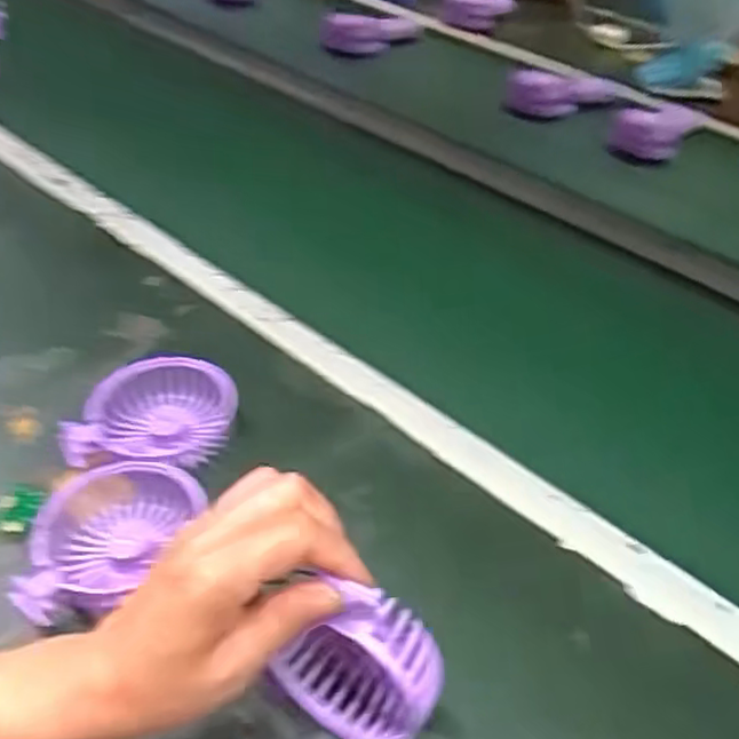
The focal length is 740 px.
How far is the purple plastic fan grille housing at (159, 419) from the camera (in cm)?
51.6
